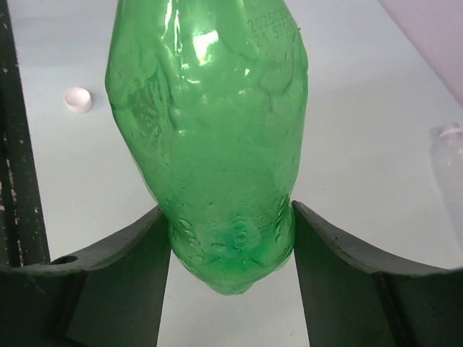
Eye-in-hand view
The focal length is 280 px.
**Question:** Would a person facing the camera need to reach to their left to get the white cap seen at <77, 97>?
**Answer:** No

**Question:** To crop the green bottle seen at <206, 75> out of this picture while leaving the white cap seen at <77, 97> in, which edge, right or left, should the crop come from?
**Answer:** Right

